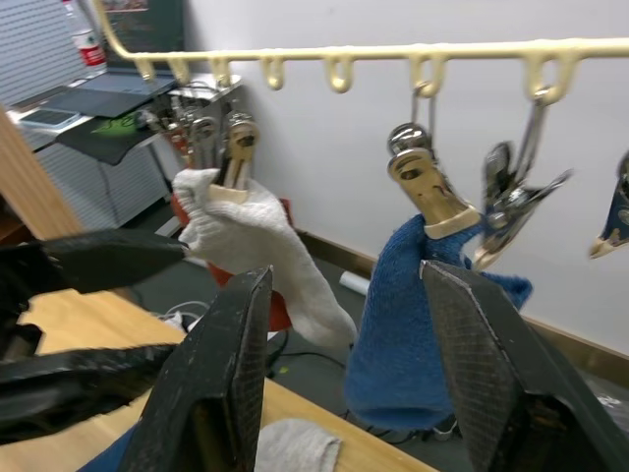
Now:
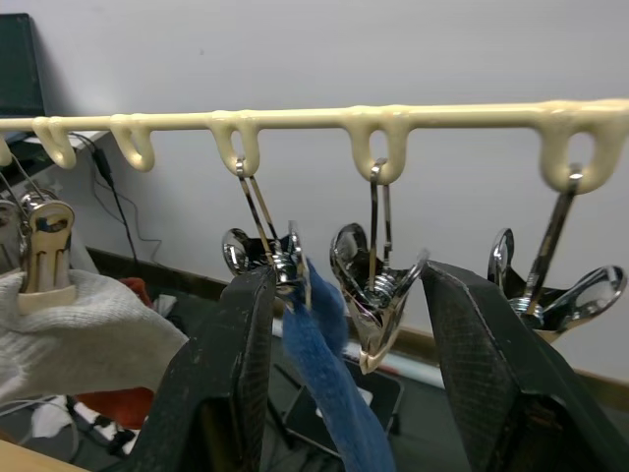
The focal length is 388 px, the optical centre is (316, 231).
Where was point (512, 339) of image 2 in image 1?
on the gripper
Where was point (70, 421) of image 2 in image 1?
[185, 337]
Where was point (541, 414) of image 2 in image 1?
on the gripper
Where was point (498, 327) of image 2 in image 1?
on the gripper
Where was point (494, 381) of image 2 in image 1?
on the gripper
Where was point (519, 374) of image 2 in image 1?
on the gripper
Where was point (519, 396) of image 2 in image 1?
on the gripper
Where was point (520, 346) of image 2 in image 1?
on the gripper
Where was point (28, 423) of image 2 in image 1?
hidden
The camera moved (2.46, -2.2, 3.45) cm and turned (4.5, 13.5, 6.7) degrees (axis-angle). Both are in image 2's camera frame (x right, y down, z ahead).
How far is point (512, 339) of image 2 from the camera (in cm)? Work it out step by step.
In image 1: it moves with the camera, so can't triangulate
Depth ~ 6.7 cm
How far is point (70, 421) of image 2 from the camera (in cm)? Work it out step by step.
In image 1: (185, 337)
Lens distortion: too large to triangulate
Depth ~ 97.0 cm
